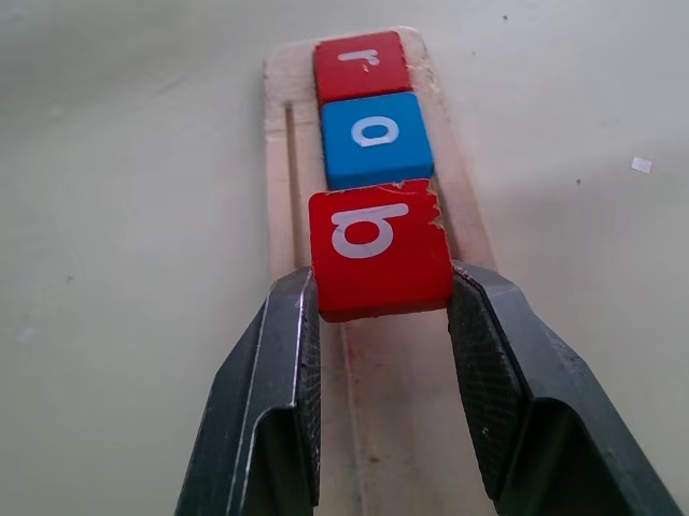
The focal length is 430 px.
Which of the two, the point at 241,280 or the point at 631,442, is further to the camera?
the point at 241,280

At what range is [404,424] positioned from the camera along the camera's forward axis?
0.319 feet

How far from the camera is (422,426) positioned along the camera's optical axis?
0.315 ft

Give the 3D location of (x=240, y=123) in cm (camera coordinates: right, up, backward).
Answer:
(-3.6, 4.9, -15.5)

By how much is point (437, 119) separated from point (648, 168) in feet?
0.216

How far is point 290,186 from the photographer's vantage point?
5.34 inches

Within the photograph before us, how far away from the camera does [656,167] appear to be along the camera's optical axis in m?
0.128

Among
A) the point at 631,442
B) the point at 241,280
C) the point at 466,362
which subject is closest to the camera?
the point at 631,442

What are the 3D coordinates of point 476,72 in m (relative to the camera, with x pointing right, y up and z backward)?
(0.051, 0.068, -0.156)

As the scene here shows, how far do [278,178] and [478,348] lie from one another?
88 millimetres

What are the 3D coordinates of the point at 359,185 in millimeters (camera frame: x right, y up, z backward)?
(6, 21, -126)

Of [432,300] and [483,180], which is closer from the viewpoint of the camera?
[432,300]

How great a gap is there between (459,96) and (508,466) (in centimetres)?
12.6

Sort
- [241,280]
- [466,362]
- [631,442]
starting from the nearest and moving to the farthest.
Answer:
[631,442]
[466,362]
[241,280]

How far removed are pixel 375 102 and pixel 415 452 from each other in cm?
10.3

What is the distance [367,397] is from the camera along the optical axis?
0.335 feet

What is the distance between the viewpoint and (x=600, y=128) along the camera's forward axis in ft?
0.450

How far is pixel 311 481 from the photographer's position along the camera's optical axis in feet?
0.219

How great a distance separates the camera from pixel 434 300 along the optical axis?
0.294ft

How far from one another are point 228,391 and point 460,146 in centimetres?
10.9

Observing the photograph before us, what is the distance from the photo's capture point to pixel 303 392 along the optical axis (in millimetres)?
61

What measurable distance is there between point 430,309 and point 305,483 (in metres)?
0.044

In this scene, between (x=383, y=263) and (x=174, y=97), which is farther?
(x=174, y=97)
